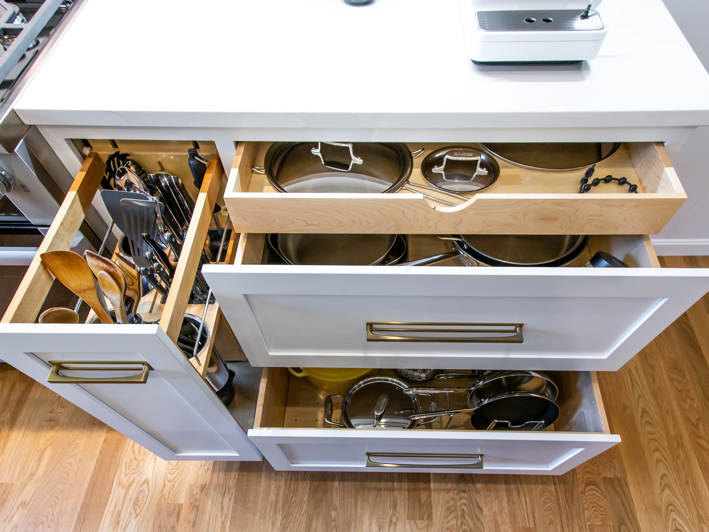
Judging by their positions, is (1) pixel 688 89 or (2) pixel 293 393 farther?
(2) pixel 293 393

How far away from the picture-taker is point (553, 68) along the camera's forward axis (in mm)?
765

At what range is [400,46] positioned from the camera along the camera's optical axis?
0.81 m

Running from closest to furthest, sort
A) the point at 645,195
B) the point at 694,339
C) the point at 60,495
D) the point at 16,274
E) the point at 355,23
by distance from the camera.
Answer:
1. the point at 645,195
2. the point at 355,23
3. the point at 16,274
4. the point at 60,495
5. the point at 694,339

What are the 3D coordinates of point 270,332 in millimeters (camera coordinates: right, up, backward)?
(-149, -117, -822)

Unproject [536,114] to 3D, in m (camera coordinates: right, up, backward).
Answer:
(0.27, 0.23, -0.70)

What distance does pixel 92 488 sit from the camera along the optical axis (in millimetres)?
1211

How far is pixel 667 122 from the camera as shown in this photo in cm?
71

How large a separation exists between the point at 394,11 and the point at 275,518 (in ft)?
3.87

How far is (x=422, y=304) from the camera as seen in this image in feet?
2.39

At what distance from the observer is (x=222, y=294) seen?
697mm

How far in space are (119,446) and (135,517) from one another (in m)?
0.20

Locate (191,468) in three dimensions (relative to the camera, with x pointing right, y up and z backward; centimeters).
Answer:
(-44, -54, -125)

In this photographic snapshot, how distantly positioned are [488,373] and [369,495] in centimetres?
46

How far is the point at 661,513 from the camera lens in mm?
1170

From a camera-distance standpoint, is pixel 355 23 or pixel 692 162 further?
pixel 692 162

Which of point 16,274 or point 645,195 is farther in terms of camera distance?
point 16,274

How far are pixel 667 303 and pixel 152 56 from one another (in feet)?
2.99

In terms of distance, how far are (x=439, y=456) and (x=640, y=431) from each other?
67 cm

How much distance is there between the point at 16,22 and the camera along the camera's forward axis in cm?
88

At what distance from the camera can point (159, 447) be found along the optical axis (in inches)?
38.9

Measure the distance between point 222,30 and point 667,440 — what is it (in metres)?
1.46

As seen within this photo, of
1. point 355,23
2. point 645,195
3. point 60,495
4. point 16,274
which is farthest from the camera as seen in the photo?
point 60,495
